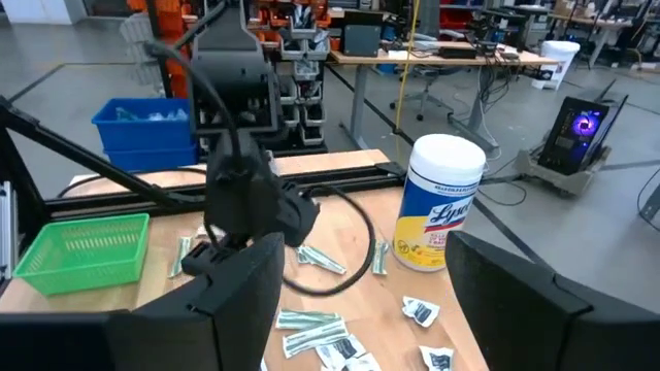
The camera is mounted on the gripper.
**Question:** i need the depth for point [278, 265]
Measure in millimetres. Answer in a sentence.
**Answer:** Point [278, 265] lies at roughly 97 millimetres from the camera.

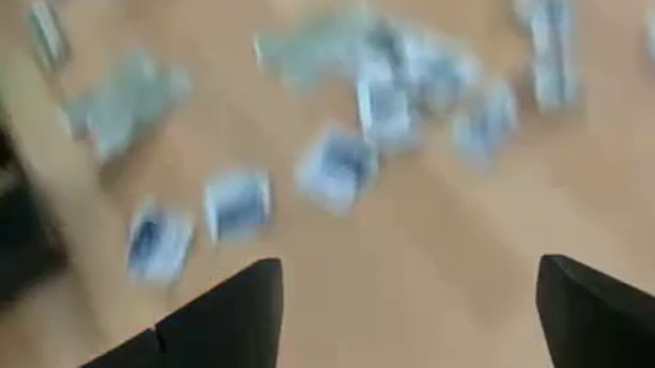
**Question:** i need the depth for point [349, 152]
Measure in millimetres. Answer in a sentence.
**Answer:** Point [349, 152] lies at roughly 396 millimetres from the camera.

